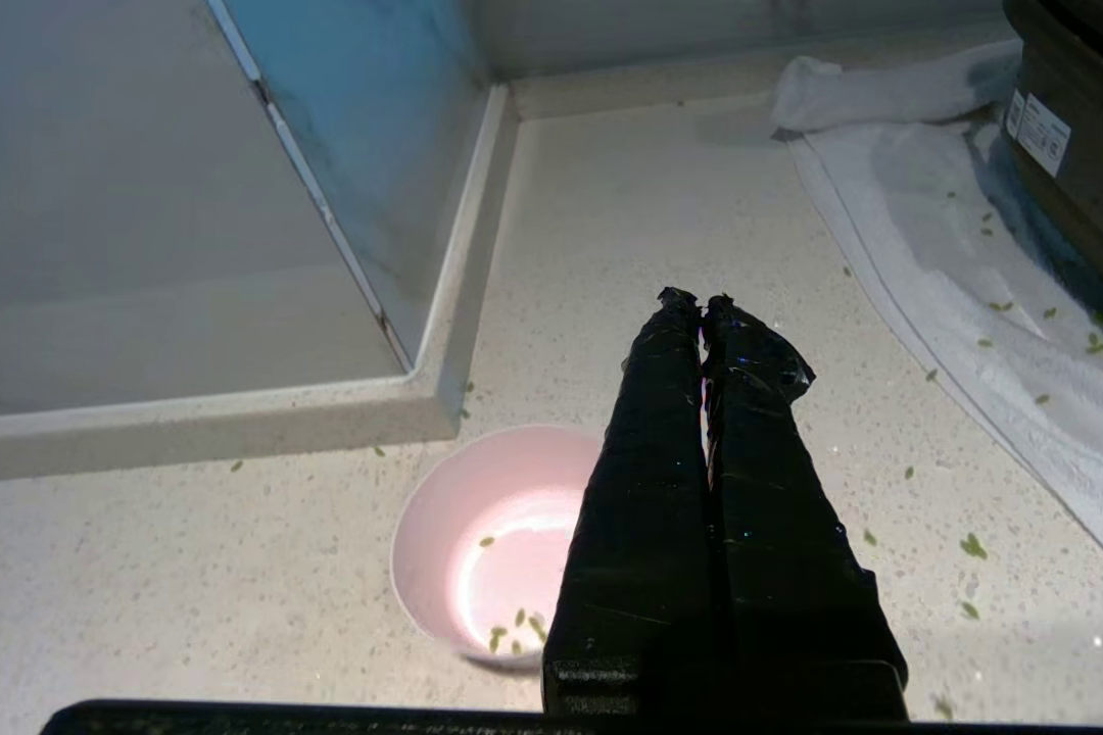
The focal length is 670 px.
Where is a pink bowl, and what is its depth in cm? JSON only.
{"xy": [478, 537], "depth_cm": 35.2}
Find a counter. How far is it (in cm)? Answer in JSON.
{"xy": [971, 545], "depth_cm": 31.9}
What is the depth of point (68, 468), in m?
0.403
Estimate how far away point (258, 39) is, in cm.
26.0
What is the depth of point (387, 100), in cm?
38.3
